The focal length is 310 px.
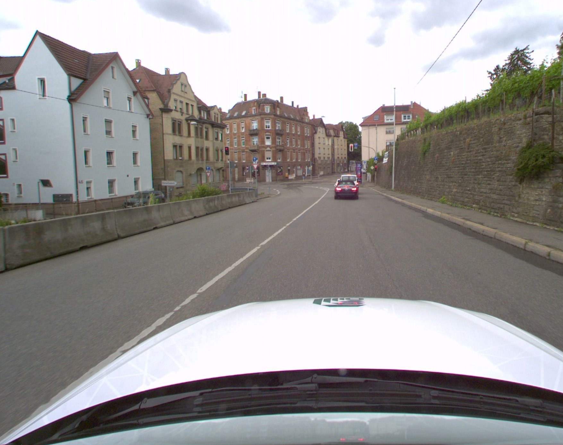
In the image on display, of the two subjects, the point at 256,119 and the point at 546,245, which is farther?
the point at 256,119

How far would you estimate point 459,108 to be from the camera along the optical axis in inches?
647

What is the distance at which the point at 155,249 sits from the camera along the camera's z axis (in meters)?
7.96

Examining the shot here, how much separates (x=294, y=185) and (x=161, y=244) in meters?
47.6

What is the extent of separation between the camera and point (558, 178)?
6761mm

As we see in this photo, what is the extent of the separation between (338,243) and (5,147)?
33.8 m

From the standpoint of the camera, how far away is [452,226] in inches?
371

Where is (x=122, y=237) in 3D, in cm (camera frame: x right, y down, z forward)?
(-444, 35, 1003)

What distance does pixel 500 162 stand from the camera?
32.0ft

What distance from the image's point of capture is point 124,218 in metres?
10.5

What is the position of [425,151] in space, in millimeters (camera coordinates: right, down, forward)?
(9979, -4768, 19784)

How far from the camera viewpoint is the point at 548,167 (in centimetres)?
708

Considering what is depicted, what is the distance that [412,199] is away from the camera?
1856 centimetres

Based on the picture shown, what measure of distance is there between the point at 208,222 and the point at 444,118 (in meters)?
17.1

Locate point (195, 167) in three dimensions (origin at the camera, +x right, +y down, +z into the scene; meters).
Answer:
(-11.86, -7.95, 46.47)

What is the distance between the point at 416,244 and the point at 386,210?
25.0ft

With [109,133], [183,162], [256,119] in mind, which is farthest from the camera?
[256,119]

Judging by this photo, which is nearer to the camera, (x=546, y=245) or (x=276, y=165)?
(x=546, y=245)

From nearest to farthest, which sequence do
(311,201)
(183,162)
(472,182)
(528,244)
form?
(528,244) < (472,182) < (311,201) < (183,162)

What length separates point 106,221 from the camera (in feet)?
32.1

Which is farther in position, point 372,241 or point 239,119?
point 239,119

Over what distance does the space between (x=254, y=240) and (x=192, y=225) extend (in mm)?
4591

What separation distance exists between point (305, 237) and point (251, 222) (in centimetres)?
390
